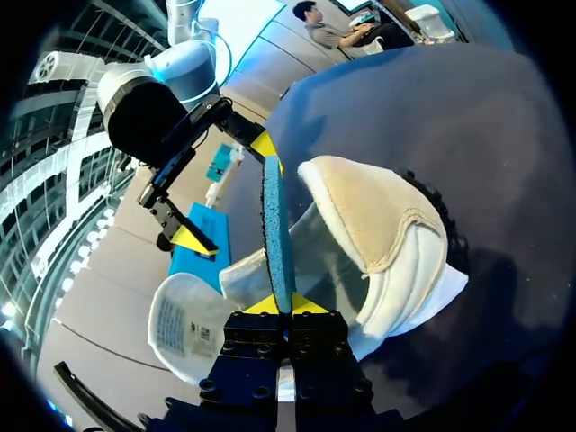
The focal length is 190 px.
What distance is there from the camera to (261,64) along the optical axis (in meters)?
1.460

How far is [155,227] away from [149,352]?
1.585 meters

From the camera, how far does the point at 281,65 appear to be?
1504mm

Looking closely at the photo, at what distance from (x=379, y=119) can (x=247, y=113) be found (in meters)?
2.112

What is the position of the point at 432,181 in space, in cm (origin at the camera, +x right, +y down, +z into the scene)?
(13.2, -3.5, 13.2)

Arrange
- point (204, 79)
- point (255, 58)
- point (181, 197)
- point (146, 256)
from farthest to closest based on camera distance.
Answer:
point (181, 197) → point (146, 256) → point (255, 58) → point (204, 79)

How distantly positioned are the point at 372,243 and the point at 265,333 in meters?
0.059

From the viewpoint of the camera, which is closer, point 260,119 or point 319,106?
point 319,106

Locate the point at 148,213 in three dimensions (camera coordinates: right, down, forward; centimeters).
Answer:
(-185.8, -8.9, 206.4)

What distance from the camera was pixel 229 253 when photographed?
0.499 m

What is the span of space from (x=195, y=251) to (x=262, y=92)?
1977 millimetres

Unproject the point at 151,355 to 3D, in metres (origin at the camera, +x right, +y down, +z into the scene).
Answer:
(-1.314, 1.320, 1.134)

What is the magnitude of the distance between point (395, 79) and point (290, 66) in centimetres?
192.7

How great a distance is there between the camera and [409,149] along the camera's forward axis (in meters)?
0.163

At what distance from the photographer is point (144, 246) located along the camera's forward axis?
191.0 cm

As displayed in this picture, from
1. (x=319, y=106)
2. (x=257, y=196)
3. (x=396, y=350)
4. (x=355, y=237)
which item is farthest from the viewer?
(x=257, y=196)

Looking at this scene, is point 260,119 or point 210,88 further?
point 260,119

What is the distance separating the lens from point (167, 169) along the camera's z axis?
0.517ft

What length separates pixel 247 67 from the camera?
1.453 metres

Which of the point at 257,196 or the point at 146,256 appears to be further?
the point at 146,256

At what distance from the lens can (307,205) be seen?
28.6 cm

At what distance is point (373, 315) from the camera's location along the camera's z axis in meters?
0.075

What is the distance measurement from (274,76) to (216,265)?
201.9cm
